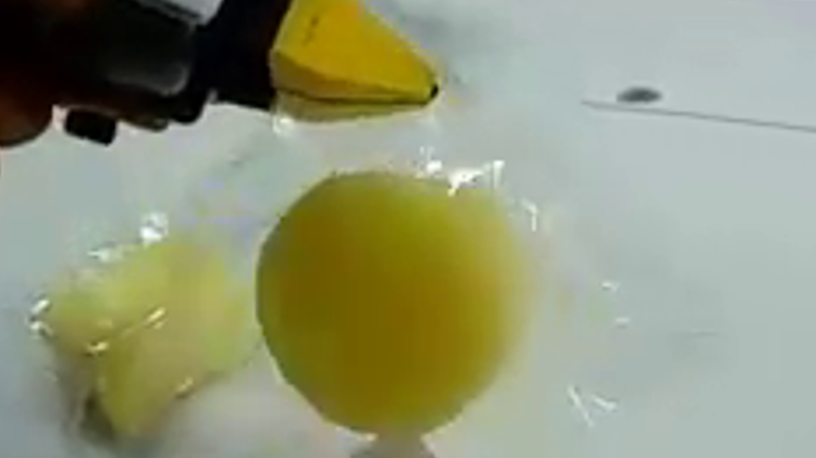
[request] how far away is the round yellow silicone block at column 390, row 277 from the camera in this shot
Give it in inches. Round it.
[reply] ~8 inches
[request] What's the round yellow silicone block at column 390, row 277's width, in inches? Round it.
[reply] ~3 inches
